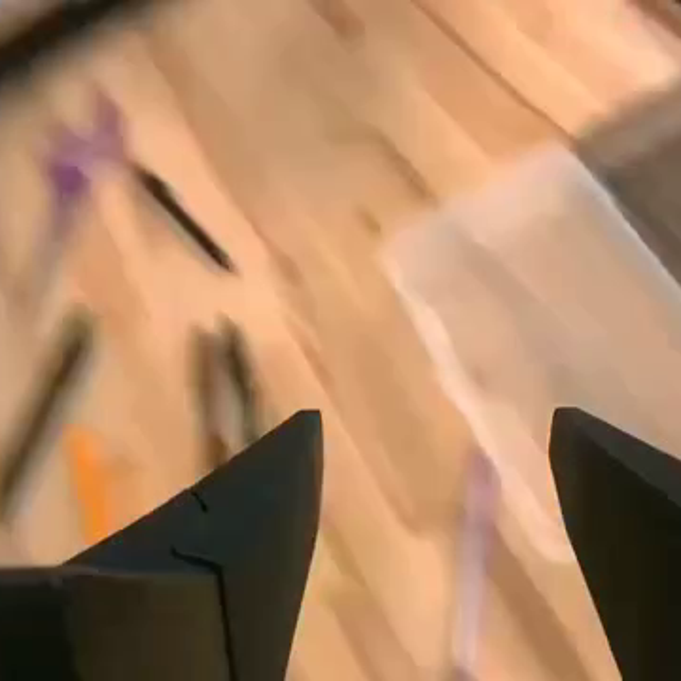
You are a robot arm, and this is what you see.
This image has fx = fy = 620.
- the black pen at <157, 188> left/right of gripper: left
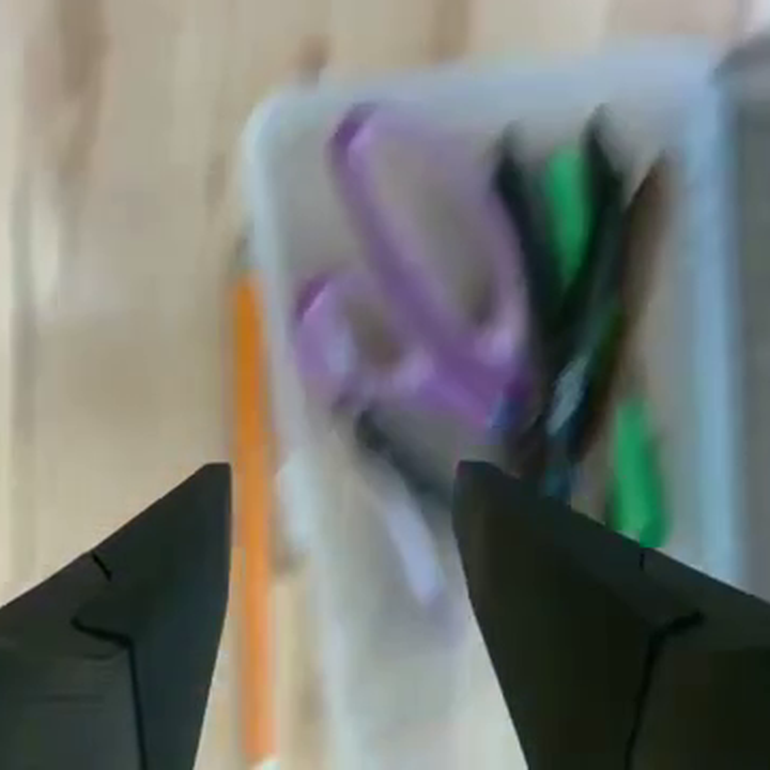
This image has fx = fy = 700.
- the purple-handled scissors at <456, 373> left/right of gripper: right
